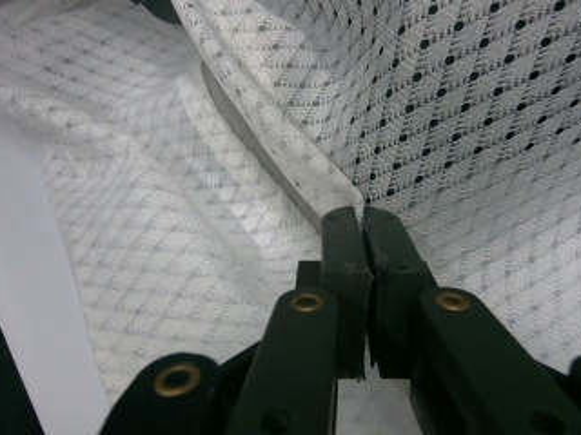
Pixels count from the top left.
Need depth of the spot at pixel (244, 376) from the camera. (in inches) Answer: 3 inches, roughly.
which is nearer, the spot at pixel (358, 274) or the spot at pixel (28, 312) Answer: Looks like the spot at pixel (358, 274).
distance from camera to the spot at pixel (31, 352)? (in inches) Answer: The camera is 5 inches from the spot at pixel (31, 352).
What depth would a depth sensor at the camera report for the spot at pixel (78, 388)? (in inches) Answer: 5 inches or so.
